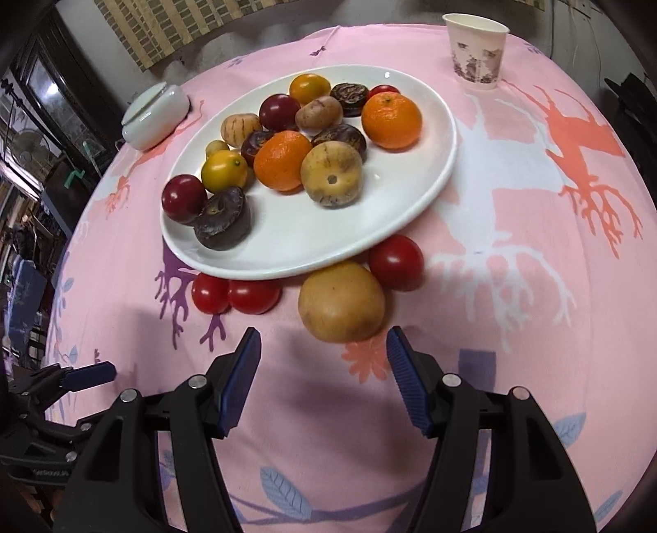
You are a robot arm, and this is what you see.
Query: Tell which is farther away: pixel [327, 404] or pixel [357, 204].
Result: pixel [357, 204]
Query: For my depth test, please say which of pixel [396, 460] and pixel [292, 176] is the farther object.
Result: pixel [292, 176]
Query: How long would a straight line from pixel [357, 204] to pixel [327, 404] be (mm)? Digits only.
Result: 126
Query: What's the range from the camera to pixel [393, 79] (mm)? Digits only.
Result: 187
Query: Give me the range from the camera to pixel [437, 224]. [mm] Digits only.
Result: 151
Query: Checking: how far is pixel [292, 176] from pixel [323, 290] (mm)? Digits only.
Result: 83
